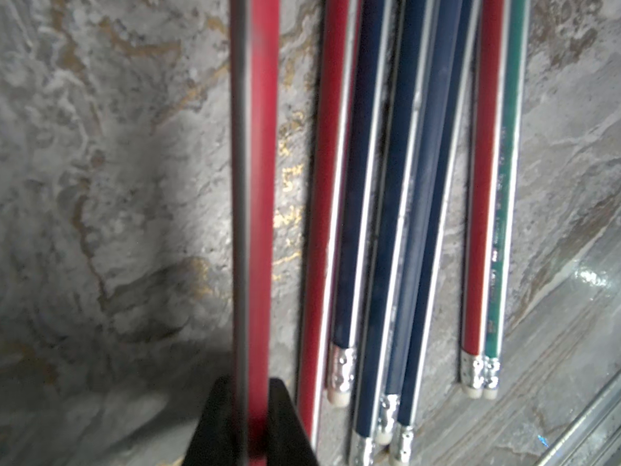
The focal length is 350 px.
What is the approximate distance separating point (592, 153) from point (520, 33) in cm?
7.0

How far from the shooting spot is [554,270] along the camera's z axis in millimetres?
161

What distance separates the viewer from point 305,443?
0.07m

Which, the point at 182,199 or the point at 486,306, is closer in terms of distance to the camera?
the point at 182,199

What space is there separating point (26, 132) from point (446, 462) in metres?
0.19

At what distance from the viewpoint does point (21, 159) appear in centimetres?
5.8

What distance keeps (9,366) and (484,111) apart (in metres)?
0.14

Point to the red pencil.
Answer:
[256,150]

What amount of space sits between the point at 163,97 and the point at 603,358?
23.8 centimetres

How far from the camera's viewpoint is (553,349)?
0.592 feet

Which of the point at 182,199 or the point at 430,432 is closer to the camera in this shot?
the point at 182,199

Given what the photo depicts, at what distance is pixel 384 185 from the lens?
101mm

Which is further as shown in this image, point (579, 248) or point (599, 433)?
point (599, 433)

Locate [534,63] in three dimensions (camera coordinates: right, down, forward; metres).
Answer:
(0.068, -0.050, 0.118)

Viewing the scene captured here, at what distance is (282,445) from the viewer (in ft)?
0.24

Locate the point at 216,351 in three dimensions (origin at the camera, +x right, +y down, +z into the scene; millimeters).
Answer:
(-26, 29, 94)

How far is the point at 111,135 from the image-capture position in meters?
0.07

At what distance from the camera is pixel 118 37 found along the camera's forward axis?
0.198ft
